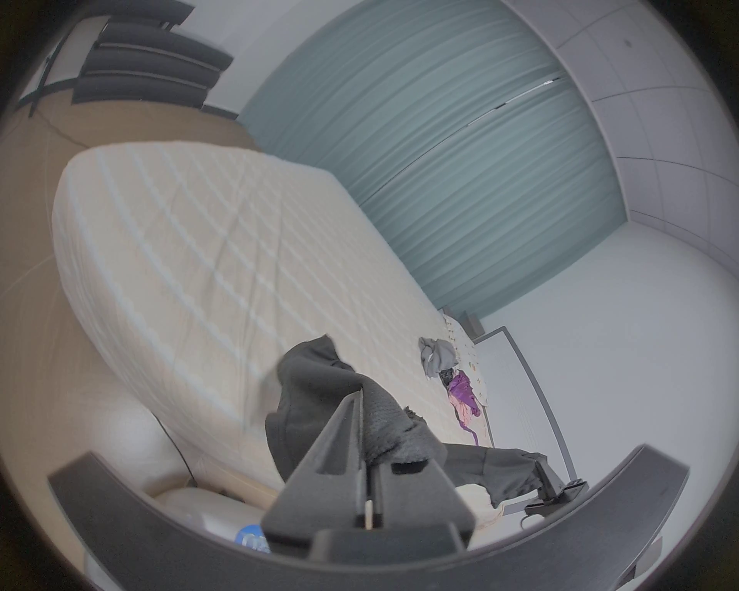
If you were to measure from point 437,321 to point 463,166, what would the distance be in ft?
4.22

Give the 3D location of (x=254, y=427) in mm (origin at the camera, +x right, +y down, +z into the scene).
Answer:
(-163, 190, 230)

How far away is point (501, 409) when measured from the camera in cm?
111.9

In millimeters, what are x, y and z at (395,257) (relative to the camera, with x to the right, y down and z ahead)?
(201, -283, 1457)

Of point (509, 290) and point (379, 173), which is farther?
point (509, 290)

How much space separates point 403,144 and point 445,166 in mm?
392

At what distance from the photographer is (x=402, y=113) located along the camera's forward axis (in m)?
1.25

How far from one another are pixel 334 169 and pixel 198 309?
68.26 inches

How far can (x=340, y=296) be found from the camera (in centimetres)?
58.2

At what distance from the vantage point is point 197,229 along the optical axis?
292 millimetres

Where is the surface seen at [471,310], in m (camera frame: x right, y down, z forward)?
(1.108, 0.161, 2.001)

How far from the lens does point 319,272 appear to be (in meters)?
0.56

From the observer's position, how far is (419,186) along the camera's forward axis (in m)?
1.52

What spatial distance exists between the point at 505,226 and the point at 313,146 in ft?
6.10

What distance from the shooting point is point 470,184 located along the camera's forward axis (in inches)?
56.28

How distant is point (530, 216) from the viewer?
1.43m

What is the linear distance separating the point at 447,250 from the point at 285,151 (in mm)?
1780

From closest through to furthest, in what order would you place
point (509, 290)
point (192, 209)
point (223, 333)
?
1. point (223, 333)
2. point (192, 209)
3. point (509, 290)

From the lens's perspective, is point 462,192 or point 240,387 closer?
point 240,387

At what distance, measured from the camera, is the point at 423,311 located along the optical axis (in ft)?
4.16

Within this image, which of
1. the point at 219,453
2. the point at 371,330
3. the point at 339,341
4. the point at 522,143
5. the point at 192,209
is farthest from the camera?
the point at 522,143

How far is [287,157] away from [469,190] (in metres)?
1.67

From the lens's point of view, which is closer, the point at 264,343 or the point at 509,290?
the point at 264,343
